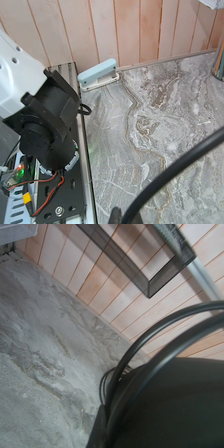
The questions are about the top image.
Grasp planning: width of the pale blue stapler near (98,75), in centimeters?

I'd put it at 5.0 cm.

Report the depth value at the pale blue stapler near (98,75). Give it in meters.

Looks like 0.447 m.

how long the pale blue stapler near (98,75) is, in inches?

Around 3.8 in, longest side.

